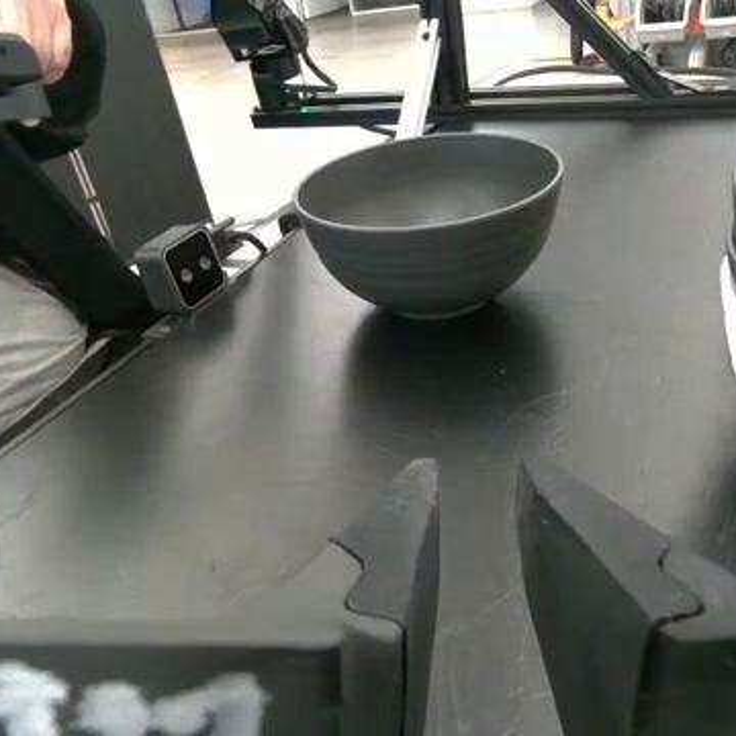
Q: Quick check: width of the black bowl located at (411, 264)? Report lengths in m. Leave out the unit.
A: 0.124
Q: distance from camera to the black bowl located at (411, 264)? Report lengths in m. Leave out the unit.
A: 0.322
